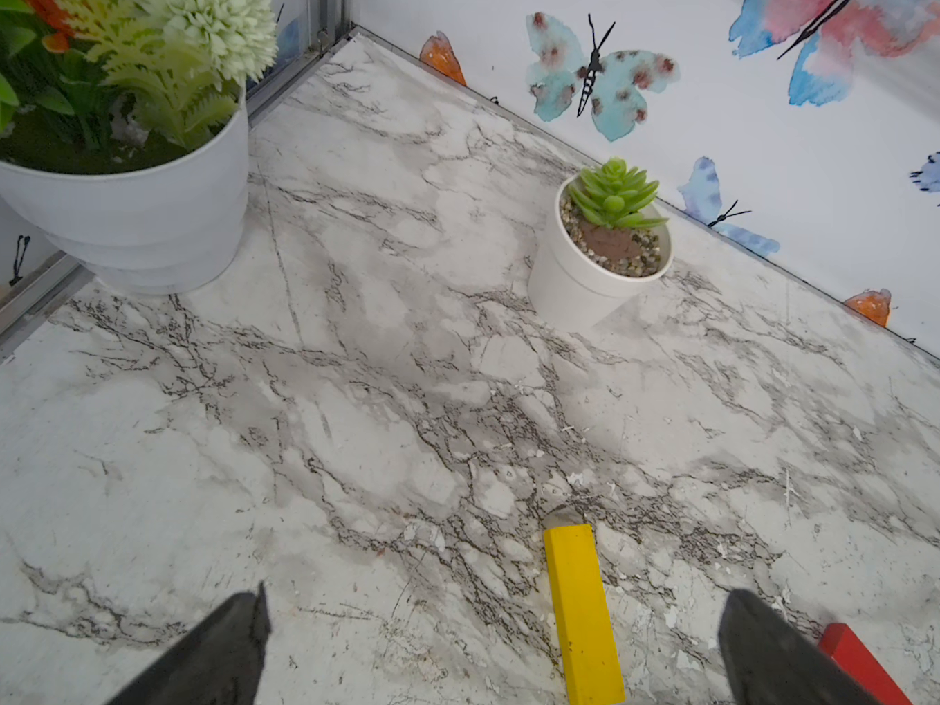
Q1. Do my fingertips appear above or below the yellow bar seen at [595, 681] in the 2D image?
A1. In the 2D image, the fingertips are above the yellow bar seen at [595, 681].

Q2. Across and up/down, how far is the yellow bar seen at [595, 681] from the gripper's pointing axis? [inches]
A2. Go 2.5 inches to the right and 7.5 inches down.

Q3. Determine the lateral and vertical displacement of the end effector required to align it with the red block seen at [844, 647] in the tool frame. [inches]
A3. In gripper coordinates, pointing the fingers straight at the red block seen at [844, 647] calls for a shift of 9.6 inches to the right and 8.8 inches down.

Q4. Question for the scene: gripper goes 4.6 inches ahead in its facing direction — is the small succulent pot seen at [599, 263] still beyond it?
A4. yes

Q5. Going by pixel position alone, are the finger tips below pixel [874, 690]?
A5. No.

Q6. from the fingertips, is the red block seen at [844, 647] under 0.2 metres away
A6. no

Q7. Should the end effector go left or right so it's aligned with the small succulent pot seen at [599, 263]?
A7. Confirmed: right.

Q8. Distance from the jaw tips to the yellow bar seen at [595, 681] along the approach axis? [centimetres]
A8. Looks like 9.2 centimetres.

